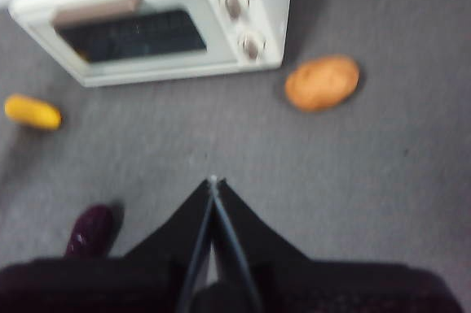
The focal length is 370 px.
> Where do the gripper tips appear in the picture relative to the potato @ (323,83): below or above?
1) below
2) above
1
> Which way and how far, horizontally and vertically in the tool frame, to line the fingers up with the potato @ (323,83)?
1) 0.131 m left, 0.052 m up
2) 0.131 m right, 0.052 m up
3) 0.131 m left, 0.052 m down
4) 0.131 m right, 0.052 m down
4
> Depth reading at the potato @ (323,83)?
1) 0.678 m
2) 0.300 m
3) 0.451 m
3
